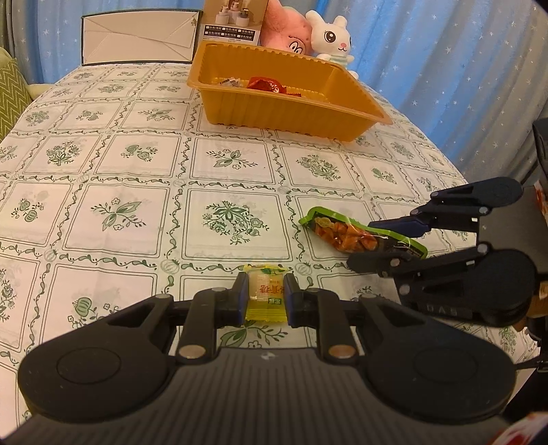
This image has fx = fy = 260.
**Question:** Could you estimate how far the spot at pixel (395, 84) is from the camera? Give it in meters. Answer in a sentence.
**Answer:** The camera is 0.761 meters from the spot at pixel (395, 84).

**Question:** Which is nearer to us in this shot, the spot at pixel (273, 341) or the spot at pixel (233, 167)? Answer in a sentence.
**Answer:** The spot at pixel (273, 341) is closer to the camera.

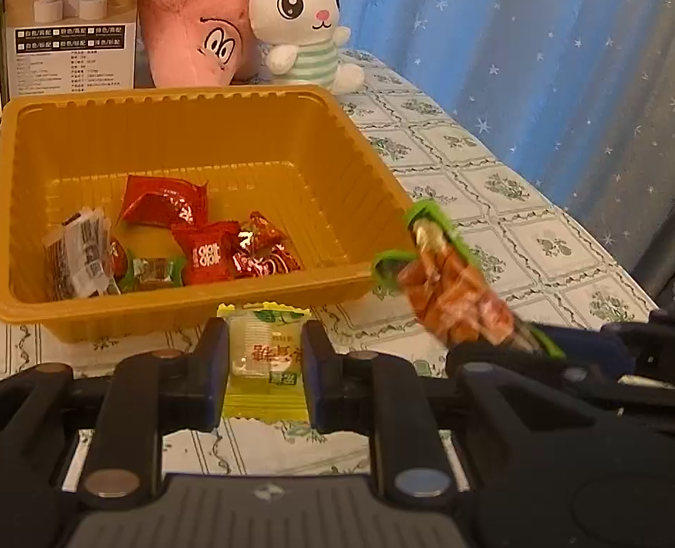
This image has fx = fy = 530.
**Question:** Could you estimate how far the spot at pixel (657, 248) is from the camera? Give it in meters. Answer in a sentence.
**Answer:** The camera is 1.228 meters from the spot at pixel (657, 248).

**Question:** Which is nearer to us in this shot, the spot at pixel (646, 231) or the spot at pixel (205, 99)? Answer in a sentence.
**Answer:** The spot at pixel (205, 99) is closer to the camera.

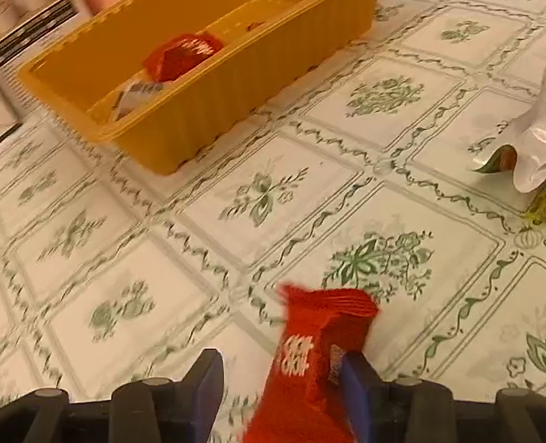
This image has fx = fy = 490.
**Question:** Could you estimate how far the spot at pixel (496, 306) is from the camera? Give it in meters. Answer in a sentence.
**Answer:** The camera is 0.180 meters from the spot at pixel (496, 306).

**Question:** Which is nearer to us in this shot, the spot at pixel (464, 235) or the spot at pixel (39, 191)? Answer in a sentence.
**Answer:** The spot at pixel (464, 235) is closer to the camera.

